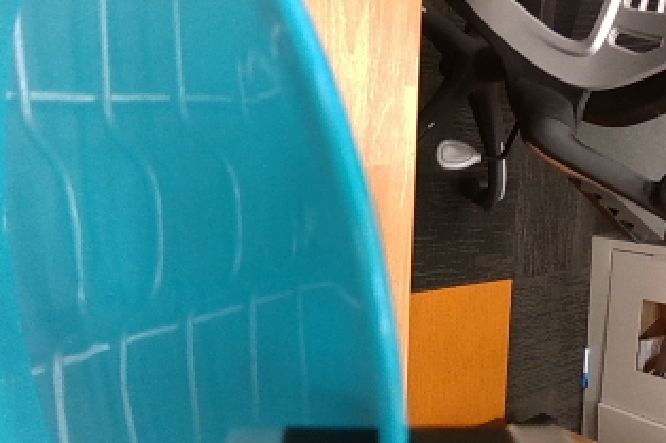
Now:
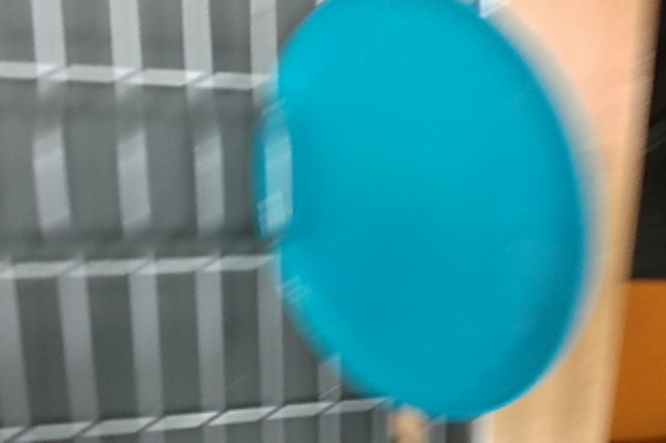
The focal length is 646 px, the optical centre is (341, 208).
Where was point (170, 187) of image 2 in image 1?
out of view
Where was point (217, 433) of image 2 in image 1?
out of view
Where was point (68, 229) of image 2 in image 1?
out of view
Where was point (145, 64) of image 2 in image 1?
out of view
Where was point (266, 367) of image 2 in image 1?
out of view
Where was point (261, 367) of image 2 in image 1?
out of view
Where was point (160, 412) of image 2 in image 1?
out of view
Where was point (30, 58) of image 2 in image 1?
out of view
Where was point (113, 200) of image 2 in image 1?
out of view
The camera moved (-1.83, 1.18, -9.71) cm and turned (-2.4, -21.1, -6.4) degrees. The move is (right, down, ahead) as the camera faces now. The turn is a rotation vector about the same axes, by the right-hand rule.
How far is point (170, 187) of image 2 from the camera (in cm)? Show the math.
Match in image 1: out of view, so can't triangulate
Depth by eye ≈ 32.2 cm
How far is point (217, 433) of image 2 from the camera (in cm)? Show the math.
Match in image 1: out of view, so can't triangulate
Depth by eye ≈ 34.5 cm
